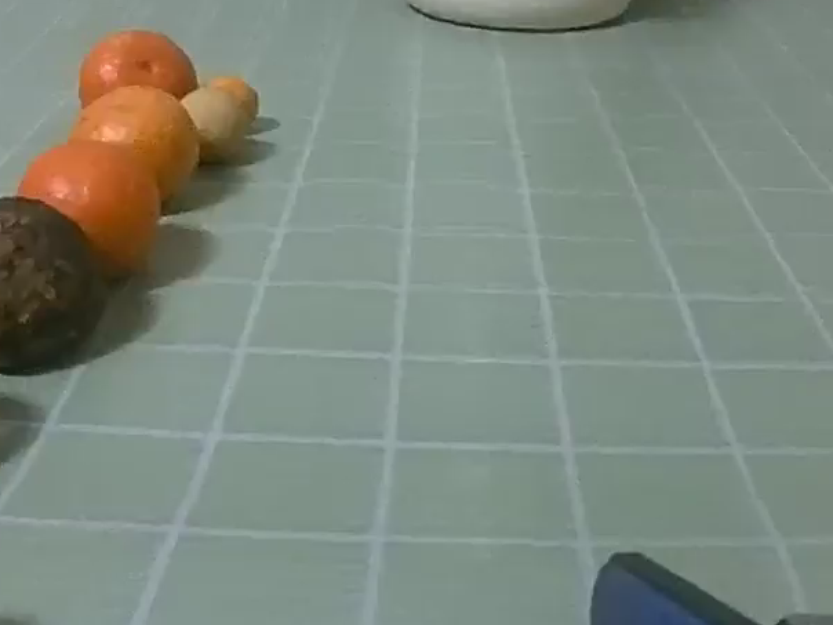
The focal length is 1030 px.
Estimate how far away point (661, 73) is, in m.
0.441
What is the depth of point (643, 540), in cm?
18.4
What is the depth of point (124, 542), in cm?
19.4
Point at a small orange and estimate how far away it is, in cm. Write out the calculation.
Pixel: (99, 186)
Opposite edges: (48, 150), (154, 237)
Size in the image = sqrt((154 - 48)^2 + (237 - 150)^2) = 137 px
Physical size ≈ 3.8 cm
Depth = focal length * physical size / size in the image = 1030 * 3.8 / 137 = 28.6 cm
